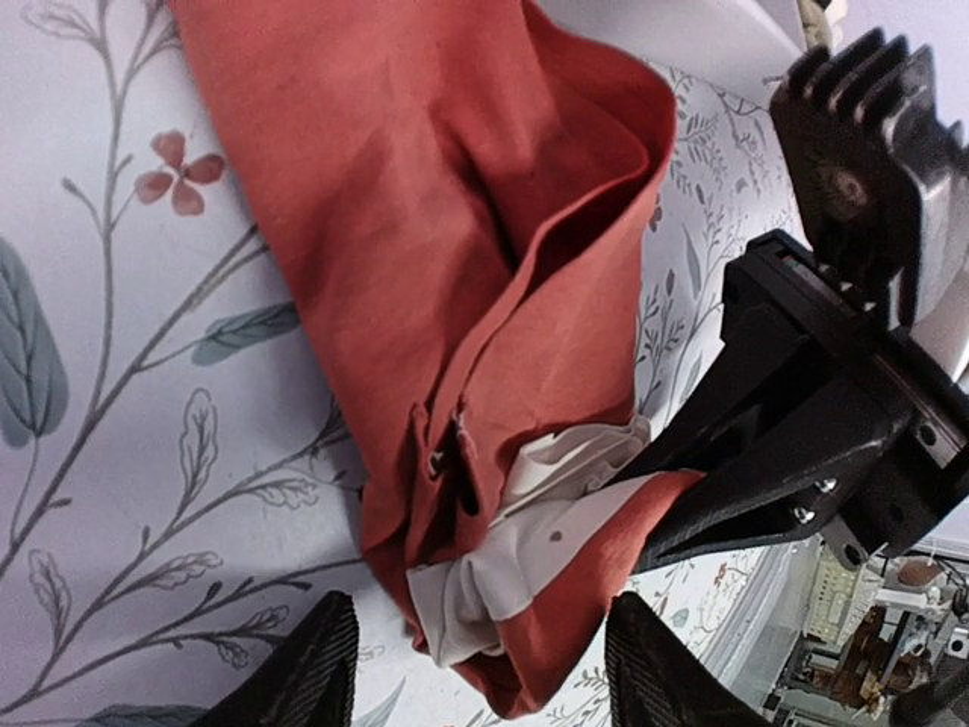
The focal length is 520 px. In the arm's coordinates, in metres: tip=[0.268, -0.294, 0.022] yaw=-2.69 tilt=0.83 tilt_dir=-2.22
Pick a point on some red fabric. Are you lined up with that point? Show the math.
Red fabric: at (448, 162)
Spot straight below the gripper: (481, 617)
Error right in the picture ≈ 0.004 m
Error up in the picture ≈ 0.088 m
Picture right, in the arm's axes = (cos(yaw), sin(yaw)) = (cos(-2.69), sin(-2.69)) = (-0.900, -0.436)
Picture up, in the arm's axes = (-sin(yaw), cos(yaw)) = (0.436, -0.900)
Move = error right × picture right + error up × picture up = 0.004 × (-0.900, -0.436) + 0.088 × (0.436, -0.900) = (0.035, -0.081) m
Goal = tip + move = (0.268, -0.294) + (0.035, -0.081) = (0.303, -0.375) m
Length of the move = √(0.035² + (-0.081)²) = 0.088 m
Lined up (within 0.02 m)? 0.088 ≥ 0.02, so no
